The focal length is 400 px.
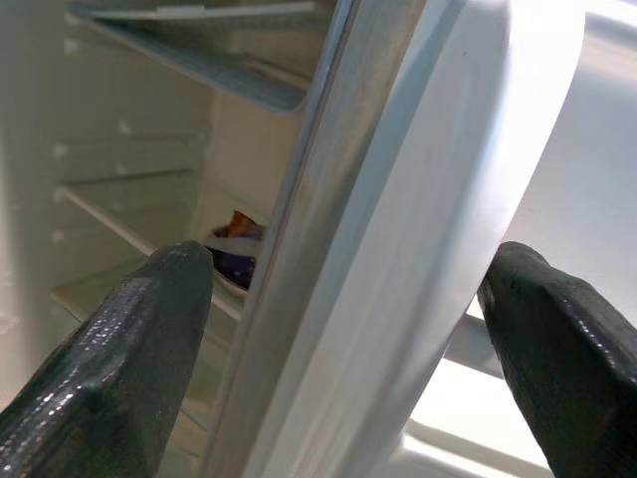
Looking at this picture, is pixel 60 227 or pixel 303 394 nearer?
pixel 303 394

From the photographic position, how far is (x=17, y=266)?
0.496 meters

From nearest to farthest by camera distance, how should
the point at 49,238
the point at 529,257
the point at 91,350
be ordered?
1. the point at 91,350
2. the point at 529,257
3. the point at 49,238

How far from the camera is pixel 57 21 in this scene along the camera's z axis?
0.412 meters

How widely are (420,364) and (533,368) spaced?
0.021m

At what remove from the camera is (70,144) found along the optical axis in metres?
0.477

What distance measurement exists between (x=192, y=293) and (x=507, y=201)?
0.212 feet

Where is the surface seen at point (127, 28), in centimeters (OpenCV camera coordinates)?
(-20.5, -22.5, 43.3)

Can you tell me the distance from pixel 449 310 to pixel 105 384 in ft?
0.193

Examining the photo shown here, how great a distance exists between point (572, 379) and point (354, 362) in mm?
43

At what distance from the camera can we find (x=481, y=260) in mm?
75

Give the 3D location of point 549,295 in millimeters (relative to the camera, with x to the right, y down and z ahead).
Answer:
(42, 11, 71)

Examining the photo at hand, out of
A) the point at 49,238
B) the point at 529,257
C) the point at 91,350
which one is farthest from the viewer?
the point at 49,238

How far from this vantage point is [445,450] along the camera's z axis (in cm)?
11.4

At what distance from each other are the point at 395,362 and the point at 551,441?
0.099ft

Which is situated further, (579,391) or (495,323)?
(495,323)

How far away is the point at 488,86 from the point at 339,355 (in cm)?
6.5

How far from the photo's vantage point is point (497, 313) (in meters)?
0.089

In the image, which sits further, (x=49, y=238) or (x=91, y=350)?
(x=49, y=238)

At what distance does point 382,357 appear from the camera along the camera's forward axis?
0.281 ft

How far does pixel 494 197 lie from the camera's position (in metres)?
0.070

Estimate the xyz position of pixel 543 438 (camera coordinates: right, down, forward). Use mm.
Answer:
(42, 37, 72)

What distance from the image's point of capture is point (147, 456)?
0.067 meters
